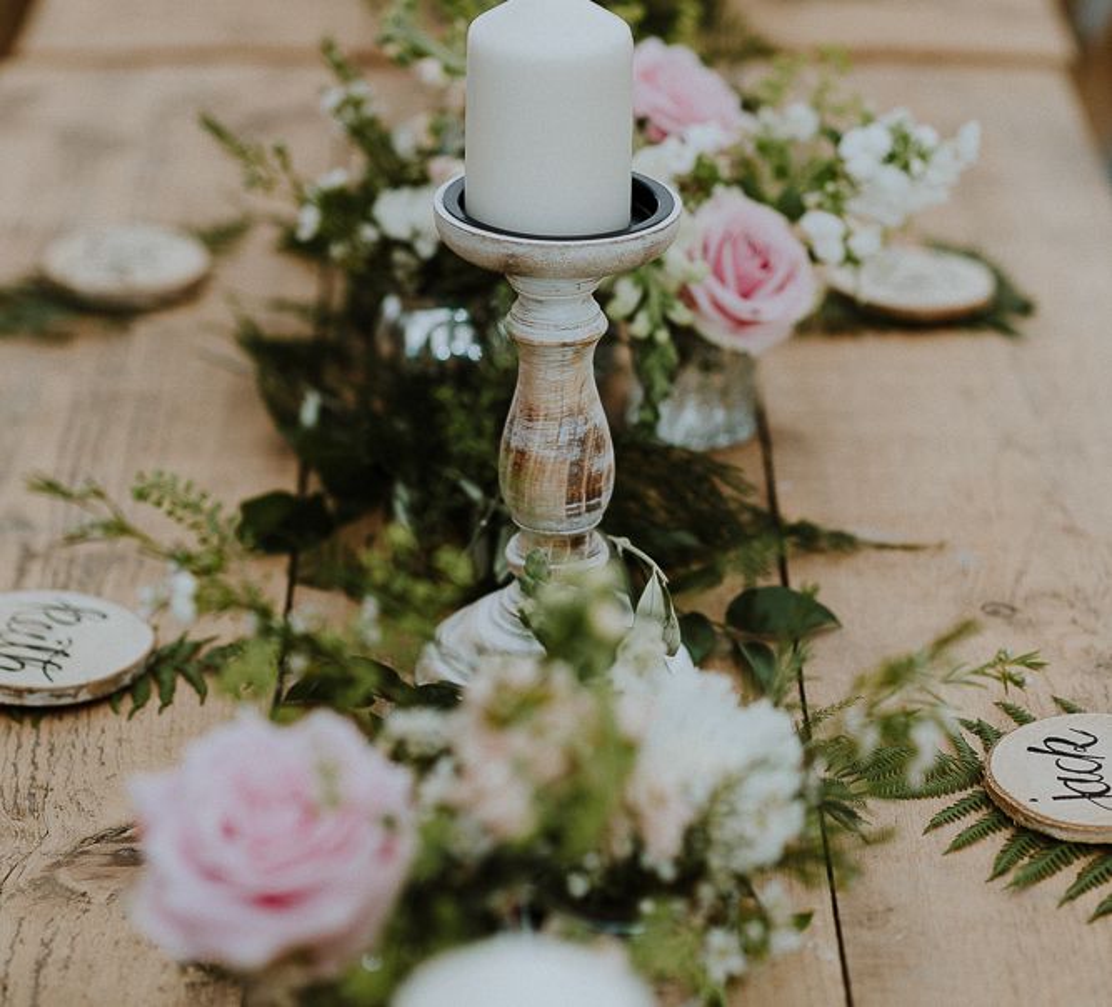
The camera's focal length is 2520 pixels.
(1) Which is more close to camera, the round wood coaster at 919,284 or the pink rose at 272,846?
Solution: the pink rose
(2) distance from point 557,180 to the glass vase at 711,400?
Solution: roughly 34.8 centimeters
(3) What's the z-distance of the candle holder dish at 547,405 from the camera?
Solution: roughly 99.6 centimeters
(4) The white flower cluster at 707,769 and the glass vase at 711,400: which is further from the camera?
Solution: the glass vase
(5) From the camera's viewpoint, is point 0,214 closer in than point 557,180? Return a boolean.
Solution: false
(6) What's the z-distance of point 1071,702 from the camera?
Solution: roughly 105.7 centimeters
